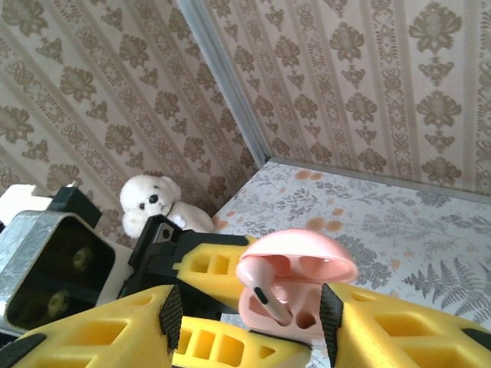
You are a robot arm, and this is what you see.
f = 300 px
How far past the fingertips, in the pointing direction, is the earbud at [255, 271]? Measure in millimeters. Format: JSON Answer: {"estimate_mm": 21}
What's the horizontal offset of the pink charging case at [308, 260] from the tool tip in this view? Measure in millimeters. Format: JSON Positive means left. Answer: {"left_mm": -22}
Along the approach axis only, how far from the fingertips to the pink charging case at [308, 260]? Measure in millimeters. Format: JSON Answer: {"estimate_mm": 23}
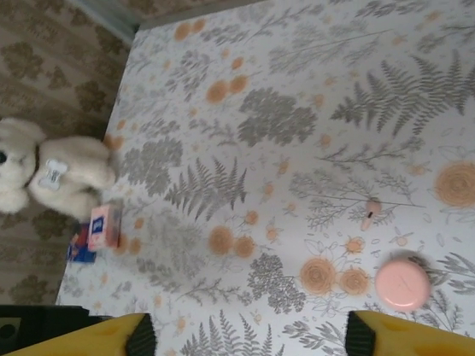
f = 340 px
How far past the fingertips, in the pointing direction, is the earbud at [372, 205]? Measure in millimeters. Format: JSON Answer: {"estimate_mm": 248}
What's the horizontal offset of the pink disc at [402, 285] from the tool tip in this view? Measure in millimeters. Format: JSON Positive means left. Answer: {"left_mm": -147}
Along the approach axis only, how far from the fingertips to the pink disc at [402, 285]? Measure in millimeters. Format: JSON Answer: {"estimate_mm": 178}
